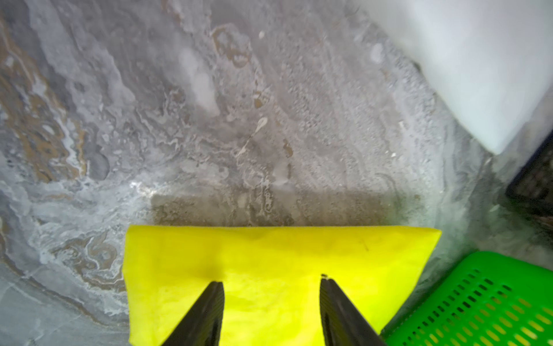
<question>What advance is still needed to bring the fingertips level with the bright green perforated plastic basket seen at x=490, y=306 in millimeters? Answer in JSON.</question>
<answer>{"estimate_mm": 47}</answer>
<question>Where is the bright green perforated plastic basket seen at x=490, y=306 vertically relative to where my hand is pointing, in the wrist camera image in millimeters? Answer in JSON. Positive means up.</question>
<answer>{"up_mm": -98}</answer>
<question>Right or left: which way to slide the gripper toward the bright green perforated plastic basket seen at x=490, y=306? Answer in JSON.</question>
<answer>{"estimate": "right"}</answer>
